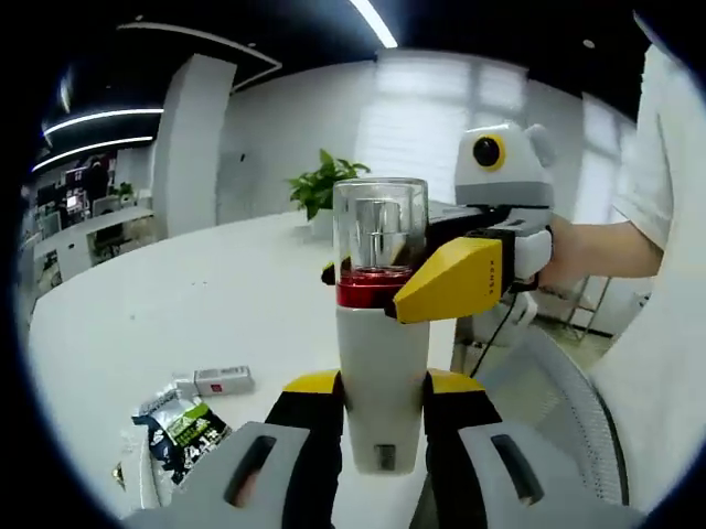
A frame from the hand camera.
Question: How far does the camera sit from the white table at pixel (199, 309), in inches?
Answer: Approx. 15.1 inches

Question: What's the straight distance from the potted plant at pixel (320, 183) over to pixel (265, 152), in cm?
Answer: Approx. 216.7 centimetres

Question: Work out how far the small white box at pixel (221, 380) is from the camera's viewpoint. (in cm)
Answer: Approx. 22.6 centimetres

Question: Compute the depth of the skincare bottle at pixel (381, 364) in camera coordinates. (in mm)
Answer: Approx. 86 millimetres

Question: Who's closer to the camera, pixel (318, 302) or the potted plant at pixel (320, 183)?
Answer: Pixel (318, 302)

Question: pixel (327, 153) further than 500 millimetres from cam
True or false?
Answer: True

